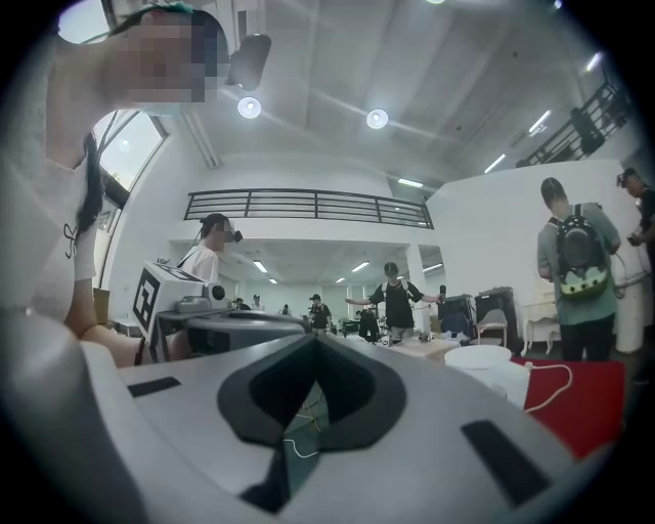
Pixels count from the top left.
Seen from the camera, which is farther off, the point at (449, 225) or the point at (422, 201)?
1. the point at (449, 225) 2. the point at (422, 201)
2
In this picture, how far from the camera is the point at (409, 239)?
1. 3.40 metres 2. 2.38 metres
1
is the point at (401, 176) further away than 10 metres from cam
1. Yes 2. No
2
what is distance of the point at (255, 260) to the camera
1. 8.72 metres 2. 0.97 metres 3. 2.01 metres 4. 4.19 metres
4
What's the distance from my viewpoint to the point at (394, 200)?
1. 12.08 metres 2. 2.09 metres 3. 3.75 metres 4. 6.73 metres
3
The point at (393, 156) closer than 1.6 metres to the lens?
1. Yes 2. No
2
